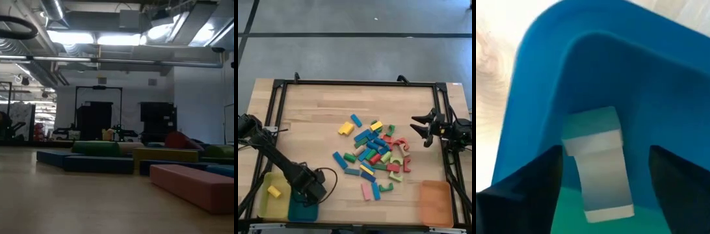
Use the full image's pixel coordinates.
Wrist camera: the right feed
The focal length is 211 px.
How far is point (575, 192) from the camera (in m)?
0.16
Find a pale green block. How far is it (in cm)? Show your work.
Position in the image: (594, 162)
Edge pixels: (587, 110), (605, 220)
Apparent span = sqrt((605 - 587)^2 + (220 - 110)^2) = 111 px
True span: about 6.6 cm
Depth = focal length * true span / apparent span = 211 * 6.6 / 111 = 12.5 cm
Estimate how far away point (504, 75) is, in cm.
12.1
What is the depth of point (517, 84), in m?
0.12
